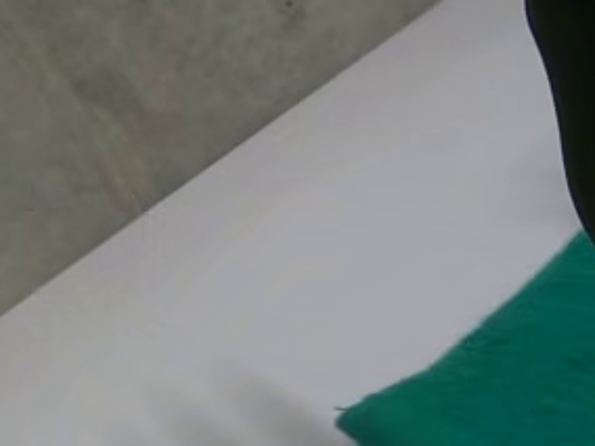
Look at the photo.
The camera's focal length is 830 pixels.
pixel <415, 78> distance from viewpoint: 0.624 m.
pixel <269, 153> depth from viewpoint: 0.644 m.
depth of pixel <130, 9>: 0.654 m.
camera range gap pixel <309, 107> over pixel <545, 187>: 0.300 m.
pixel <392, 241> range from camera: 0.420 m.
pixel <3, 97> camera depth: 0.616 m.
